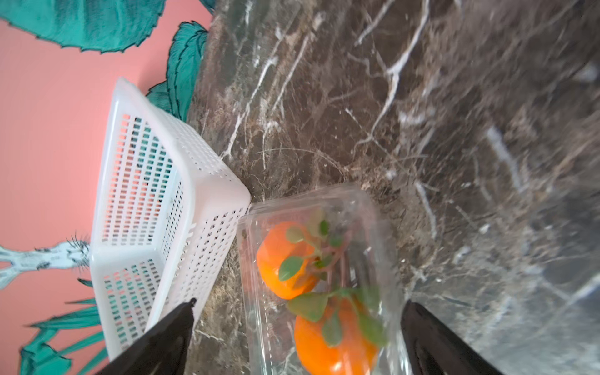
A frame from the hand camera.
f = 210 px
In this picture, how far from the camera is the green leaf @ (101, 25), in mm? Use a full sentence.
From the viewpoint of this photo, the green leaf @ (101, 25) is 284 mm away.
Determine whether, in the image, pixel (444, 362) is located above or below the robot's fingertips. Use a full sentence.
In the image, pixel (444, 362) is below the robot's fingertips.
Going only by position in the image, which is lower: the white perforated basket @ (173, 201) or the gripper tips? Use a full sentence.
The gripper tips are lower in the image.
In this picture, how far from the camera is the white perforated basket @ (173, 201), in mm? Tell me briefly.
The depth of the white perforated basket @ (173, 201) is 408 mm.
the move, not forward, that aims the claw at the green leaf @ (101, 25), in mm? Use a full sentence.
For the TCP to aim directly at the green leaf @ (101, 25), the required in-plane correction is 268 mm left and 150 mm up.
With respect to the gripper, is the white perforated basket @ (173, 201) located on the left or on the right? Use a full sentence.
Horizontally, the white perforated basket @ (173, 201) is offset from the gripper to the left.
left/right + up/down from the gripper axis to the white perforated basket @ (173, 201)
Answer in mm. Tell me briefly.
It's 242 mm left and 108 mm down.
